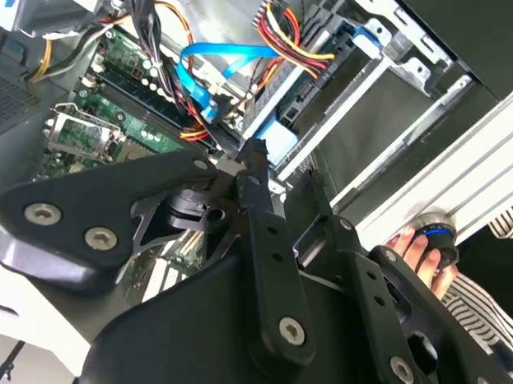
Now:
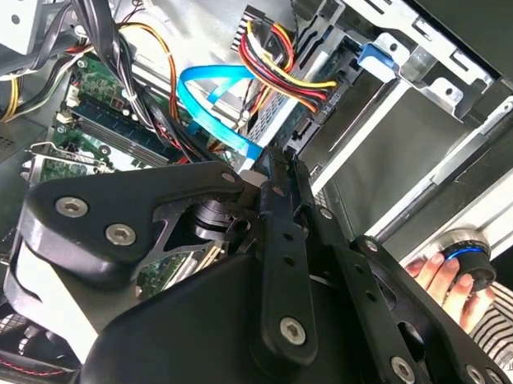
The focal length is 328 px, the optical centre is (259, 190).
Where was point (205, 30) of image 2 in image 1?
[221, 14]
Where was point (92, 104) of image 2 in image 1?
[115, 71]
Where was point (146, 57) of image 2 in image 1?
[167, 35]
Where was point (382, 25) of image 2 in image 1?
[372, 11]
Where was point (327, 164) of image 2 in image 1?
[320, 127]
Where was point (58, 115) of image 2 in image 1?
[84, 79]
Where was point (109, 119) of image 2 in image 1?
[129, 86]
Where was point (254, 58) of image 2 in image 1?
[272, 33]
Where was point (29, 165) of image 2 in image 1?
[51, 123]
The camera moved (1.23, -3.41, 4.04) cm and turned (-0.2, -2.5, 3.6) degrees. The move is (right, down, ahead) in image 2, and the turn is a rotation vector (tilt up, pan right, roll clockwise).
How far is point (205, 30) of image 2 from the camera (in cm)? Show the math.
In image 1: (221, 14)
Lens distortion: small
With the camera's turn undone = (221, 14) rotated by (0.2, 2.5, -3.6) degrees = (224, 16)
Disparity in x = 224 - 205 = 19 px
Pixels from centre = 224 - 259 = -35 px
Depth = (focal length * move right - pixels from centre * move ahead) / disparity = (328 * 1.23 - (-35) * 4.04) / 19 = (403.44 - (-141.4)) / 19 = 544.84 / 19 = 28.7 cm
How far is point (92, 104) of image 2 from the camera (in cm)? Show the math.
In image 1: (115, 71)
Lens distortion: small
With the camera's turn undone = (115, 71) rotated by (0.2, 2.5, -3.6) degrees = (125, 81)
Disparity in x = 125 - 92 = 33 px
Pixels from centre = 125 - 259 = -134 px
Depth = (focal length * move right - pixels from centre * move ahead) / disparity = (328 * 1.23 - (-134) * 4.04) / 33 = (403.44 - (-541.36)) / 33 = 944.8 / 33 = 28.6 cm
